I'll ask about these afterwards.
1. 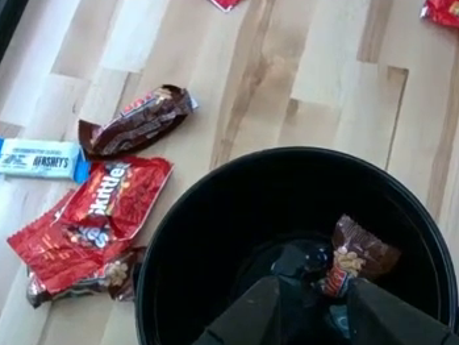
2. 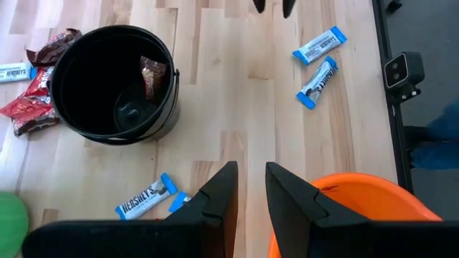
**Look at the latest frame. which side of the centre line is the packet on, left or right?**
Right.

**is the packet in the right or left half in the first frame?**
Right.

